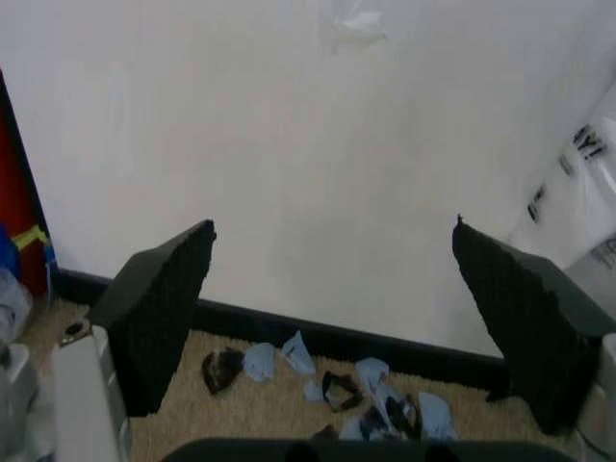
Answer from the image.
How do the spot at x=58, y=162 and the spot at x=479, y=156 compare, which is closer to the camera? the spot at x=479, y=156
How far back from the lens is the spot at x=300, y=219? 433mm
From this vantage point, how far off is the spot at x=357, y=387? 474mm
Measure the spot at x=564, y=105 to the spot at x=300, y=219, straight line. 322mm
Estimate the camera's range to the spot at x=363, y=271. 454mm
